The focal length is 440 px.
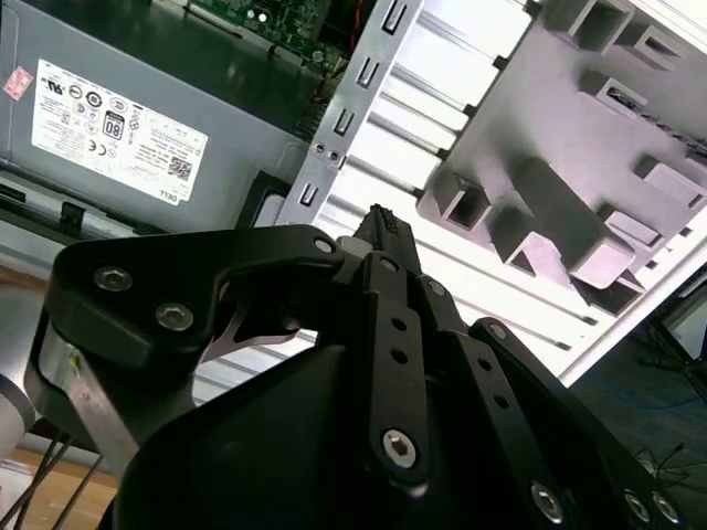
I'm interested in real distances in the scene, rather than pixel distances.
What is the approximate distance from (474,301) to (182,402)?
39.7 centimetres

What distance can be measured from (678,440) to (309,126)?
88.30 inches

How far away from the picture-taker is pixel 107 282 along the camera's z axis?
0.08 meters

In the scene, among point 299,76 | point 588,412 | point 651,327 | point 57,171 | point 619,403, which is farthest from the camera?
point 619,403

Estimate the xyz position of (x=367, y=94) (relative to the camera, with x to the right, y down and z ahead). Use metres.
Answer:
(0.006, -0.068, 0.178)

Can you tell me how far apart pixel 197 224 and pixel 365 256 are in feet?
0.44

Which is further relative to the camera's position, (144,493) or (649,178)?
(649,178)

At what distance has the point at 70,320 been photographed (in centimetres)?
7.4

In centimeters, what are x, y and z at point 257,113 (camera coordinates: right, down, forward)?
(-4.4, -6.9, 20.4)

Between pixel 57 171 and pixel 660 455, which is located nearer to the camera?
pixel 57 171

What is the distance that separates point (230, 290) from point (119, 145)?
0.15m

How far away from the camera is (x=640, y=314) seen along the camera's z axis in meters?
0.44

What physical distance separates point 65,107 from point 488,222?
0.32 metres

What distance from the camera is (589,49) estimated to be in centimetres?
28.9

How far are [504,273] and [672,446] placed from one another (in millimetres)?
1994

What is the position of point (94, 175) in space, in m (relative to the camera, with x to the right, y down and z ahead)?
(-0.129, -0.043, 0.216)

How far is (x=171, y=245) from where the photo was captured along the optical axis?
0.302 ft

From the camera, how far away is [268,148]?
206 millimetres

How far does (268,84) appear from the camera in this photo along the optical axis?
0.25 metres

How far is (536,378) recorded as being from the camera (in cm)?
10.8

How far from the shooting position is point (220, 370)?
0.50m

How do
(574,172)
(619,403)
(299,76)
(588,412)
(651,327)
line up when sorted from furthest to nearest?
1. (619,403)
2. (651,327)
3. (574,172)
4. (299,76)
5. (588,412)
